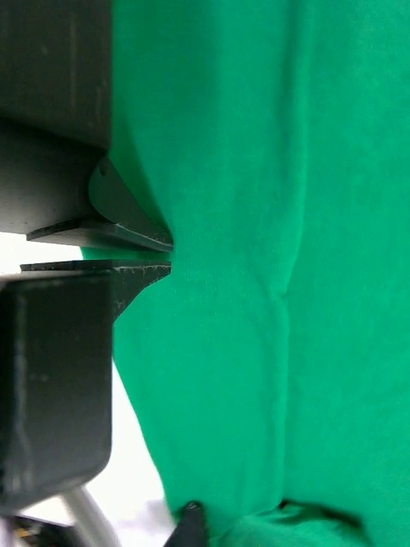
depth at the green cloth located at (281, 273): 16 cm
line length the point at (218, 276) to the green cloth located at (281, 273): 3 cm
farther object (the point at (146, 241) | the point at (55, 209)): the point at (146, 241)
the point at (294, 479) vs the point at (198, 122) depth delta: 10 cm
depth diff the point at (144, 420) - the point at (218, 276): 7 cm
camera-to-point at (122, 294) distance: 9 cm
